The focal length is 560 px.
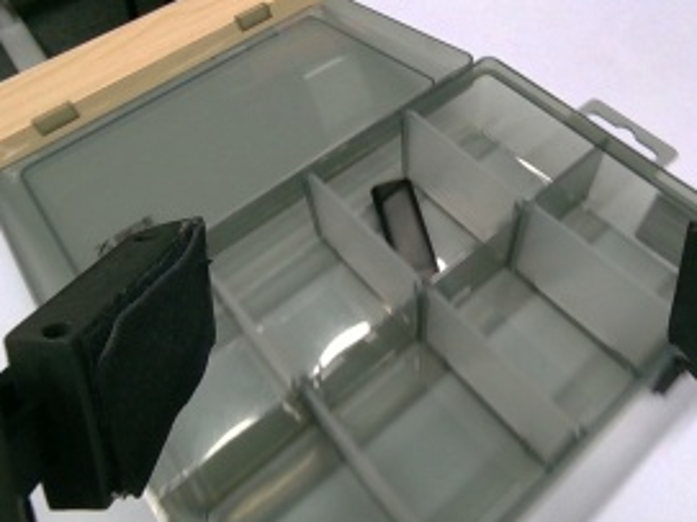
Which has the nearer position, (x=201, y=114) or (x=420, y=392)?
(x=420, y=392)

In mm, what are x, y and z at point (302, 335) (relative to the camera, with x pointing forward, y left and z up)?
(214, 17, -28)

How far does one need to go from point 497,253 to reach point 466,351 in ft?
0.139

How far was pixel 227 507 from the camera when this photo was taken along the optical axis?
184 mm

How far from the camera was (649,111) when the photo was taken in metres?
0.259

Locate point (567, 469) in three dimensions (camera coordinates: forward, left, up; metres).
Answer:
(0.142, -0.057, -0.055)

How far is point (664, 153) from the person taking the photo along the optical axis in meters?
0.203

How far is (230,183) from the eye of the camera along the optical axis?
255 millimetres

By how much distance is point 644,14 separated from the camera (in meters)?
0.297

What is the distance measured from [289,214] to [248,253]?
0.073 feet

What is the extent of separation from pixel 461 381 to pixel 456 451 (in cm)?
2.4

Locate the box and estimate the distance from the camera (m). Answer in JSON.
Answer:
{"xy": [528, 325], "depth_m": 0.206}

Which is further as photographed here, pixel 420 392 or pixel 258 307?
pixel 258 307

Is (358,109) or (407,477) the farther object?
(358,109)

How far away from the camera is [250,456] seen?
0.172 meters

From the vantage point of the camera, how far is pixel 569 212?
8.94 inches

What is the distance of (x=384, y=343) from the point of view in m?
0.184

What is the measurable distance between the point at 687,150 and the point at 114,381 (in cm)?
26.2
